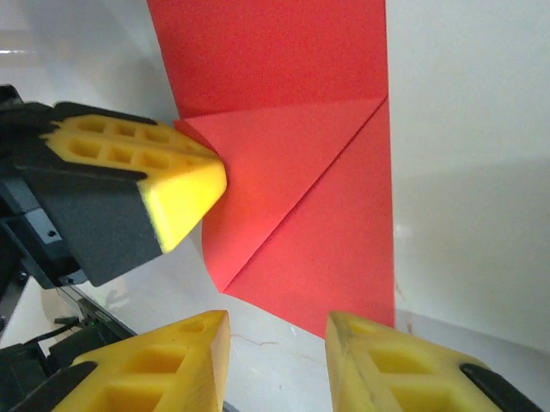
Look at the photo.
Which is the far one, pixel 400,147 or pixel 228,45?
=> Pixel 228,45
Which is the far one, pixel 446,205 or pixel 76,334?
=> Pixel 76,334
Which is the far one, pixel 300,129 or pixel 136,384?
=> Pixel 300,129
